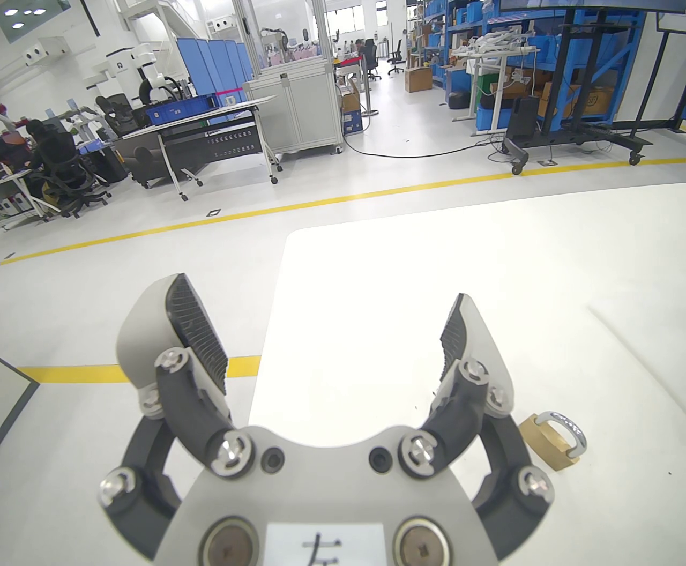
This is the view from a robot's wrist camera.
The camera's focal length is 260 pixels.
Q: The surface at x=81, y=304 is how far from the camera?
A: about 69.8 inches
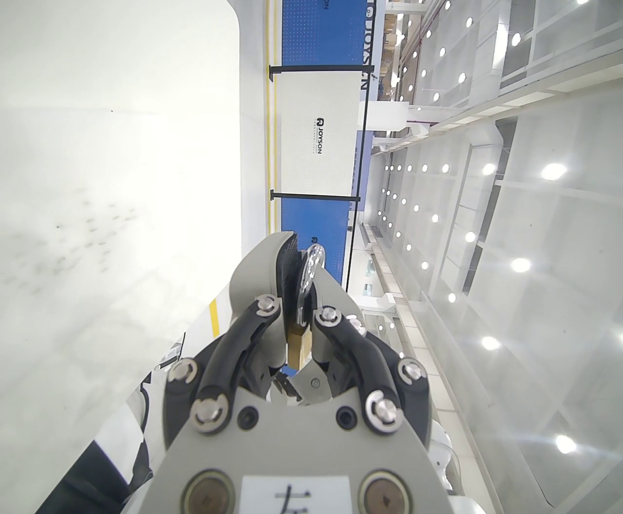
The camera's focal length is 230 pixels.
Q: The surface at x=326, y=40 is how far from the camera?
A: about 89.3 inches
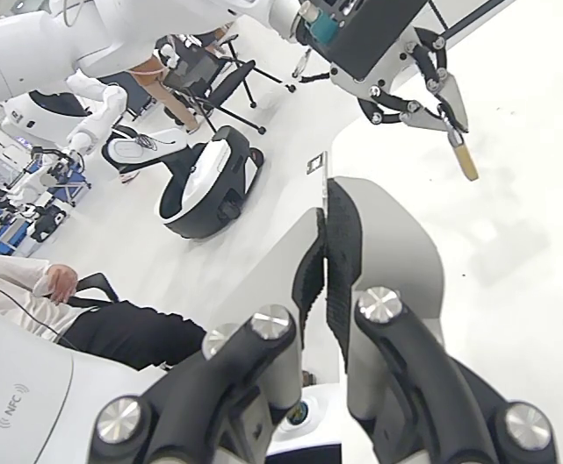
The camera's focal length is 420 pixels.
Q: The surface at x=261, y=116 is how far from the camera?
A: about 136.4 inches
